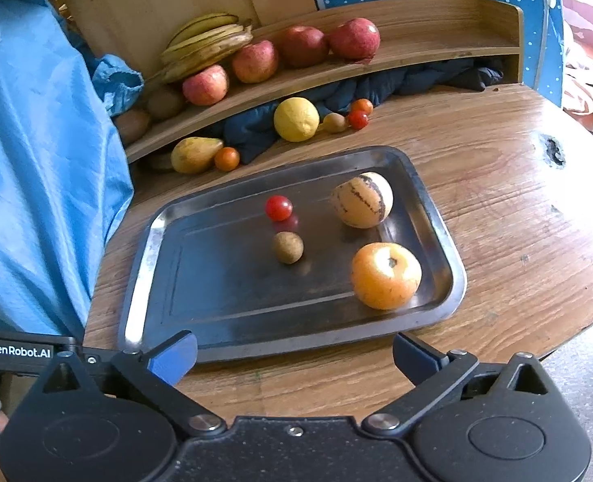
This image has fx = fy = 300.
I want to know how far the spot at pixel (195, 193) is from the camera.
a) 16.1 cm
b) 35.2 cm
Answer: b) 35.2 cm
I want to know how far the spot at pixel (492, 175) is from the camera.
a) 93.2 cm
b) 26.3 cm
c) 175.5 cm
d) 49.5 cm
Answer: b) 26.3 cm
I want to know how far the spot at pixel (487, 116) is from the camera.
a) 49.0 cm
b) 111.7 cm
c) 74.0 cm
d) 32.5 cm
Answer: d) 32.5 cm
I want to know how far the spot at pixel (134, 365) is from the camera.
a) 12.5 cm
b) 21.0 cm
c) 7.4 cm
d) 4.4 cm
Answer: c) 7.4 cm
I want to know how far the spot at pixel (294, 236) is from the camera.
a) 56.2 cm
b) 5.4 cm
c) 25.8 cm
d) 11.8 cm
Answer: c) 25.8 cm
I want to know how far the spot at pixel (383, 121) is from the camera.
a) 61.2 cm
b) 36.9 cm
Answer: b) 36.9 cm
